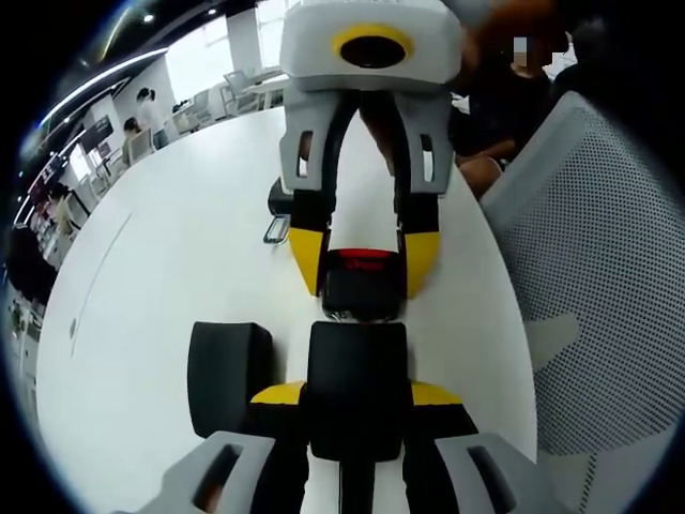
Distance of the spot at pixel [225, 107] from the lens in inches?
about 98.3 in
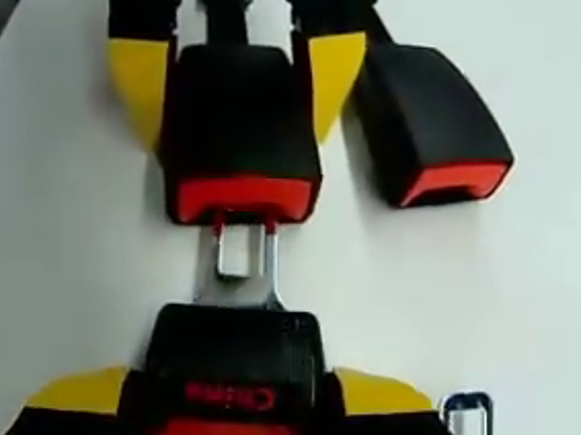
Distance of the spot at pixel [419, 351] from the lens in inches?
about 6.1 in
